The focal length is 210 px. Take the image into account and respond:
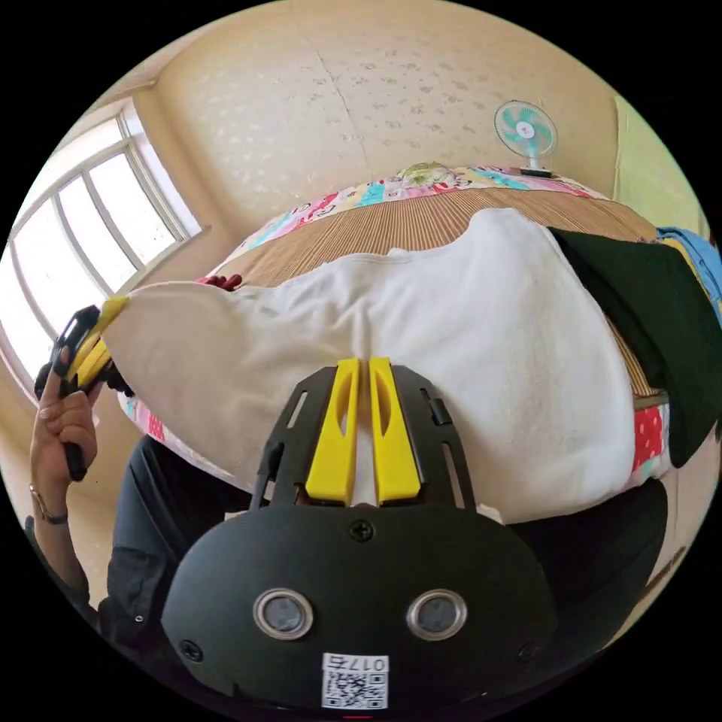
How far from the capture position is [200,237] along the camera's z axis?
1322mm

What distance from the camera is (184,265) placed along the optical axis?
1.248 meters

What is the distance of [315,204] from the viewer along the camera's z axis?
1.203m

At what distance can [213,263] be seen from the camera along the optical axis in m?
1.483

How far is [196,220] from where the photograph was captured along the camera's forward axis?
123.8cm

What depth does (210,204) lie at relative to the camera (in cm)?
131.4

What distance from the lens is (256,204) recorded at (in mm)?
1410

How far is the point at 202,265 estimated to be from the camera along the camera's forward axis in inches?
54.82
